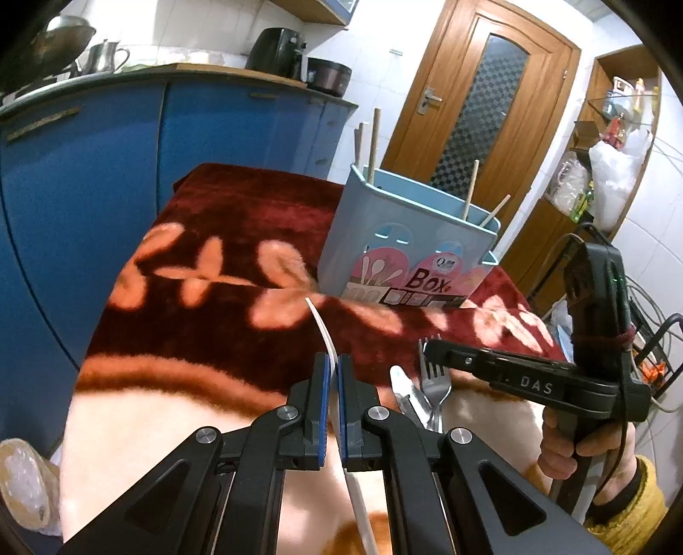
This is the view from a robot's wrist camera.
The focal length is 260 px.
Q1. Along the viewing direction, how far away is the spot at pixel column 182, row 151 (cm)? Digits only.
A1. 49.4

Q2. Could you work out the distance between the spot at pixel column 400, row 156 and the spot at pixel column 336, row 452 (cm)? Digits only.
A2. 155.5

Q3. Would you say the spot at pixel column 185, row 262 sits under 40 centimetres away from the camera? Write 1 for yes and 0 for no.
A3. 1

